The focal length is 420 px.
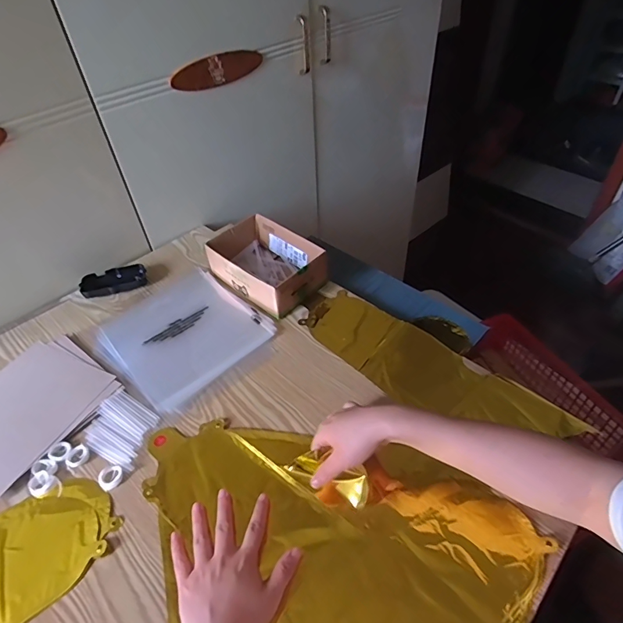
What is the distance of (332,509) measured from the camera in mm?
475

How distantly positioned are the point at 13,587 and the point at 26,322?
42.6 centimetres

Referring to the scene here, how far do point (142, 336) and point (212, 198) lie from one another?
1.678 feet

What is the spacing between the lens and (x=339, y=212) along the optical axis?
61.08 inches

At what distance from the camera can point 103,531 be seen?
46.9cm

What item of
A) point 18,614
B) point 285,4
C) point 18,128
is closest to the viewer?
point 18,614

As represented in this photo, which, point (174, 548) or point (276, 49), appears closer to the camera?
point (174, 548)

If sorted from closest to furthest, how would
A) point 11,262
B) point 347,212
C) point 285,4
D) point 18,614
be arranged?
point 18,614
point 11,262
point 285,4
point 347,212

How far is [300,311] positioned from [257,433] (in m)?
0.231

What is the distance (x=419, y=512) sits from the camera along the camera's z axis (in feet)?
1.555

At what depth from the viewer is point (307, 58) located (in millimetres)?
880

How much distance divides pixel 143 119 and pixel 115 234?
277mm

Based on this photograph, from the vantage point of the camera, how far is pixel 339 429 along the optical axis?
455mm

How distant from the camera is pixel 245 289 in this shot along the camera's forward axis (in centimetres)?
71.1

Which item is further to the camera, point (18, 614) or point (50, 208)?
point (50, 208)

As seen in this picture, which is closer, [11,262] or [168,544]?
[168,544]

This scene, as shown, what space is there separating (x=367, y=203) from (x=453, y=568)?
1.291 meters

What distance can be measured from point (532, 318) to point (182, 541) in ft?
6.784

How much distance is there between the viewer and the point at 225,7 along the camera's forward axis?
0.858 m

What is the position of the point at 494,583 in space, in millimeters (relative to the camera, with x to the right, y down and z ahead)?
(185, 276, 424)

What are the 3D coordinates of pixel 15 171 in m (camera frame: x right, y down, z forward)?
(-0.457, -0.216, 0.647)

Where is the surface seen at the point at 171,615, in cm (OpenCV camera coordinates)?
(-13.7, 29.8, 41.1)

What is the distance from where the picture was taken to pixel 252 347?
2.128 ft
